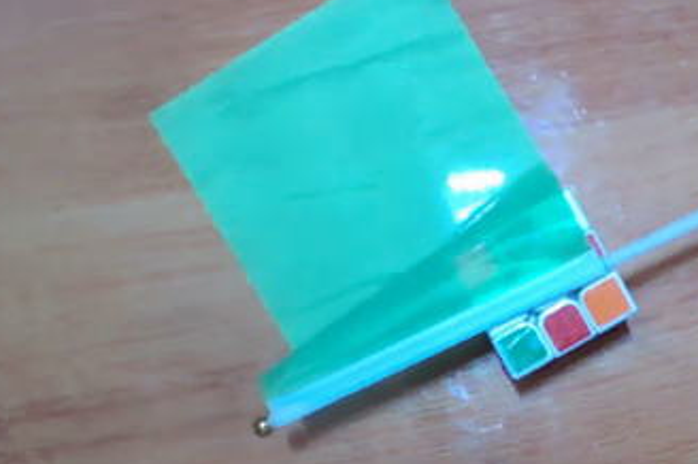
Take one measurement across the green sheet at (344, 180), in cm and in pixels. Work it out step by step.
Real span ≈ 13.3 cm
Opposite edges: (224, 231), (513, 111)
Span in pixels = √((513 - 224)² + (231 - 111)²) = 313 px
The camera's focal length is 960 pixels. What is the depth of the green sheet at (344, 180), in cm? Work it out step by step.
Depth = focal length × real span / span in pixels = 960 × 13.3 / 313 = 40.8 cm
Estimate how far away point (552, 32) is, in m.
0.408
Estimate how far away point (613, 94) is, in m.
0.408
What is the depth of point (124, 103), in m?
0.414
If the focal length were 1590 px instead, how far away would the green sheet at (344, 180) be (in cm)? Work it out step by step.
Depth = focal length × real span / span in pixels = 1590 × 13.3 / 313 = 67.6 cm
